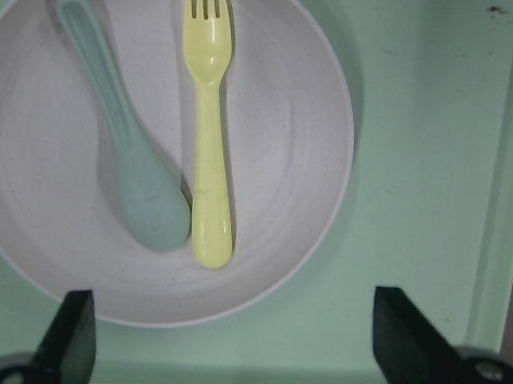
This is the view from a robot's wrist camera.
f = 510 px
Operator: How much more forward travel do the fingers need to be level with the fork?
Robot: 11.2 centimeters
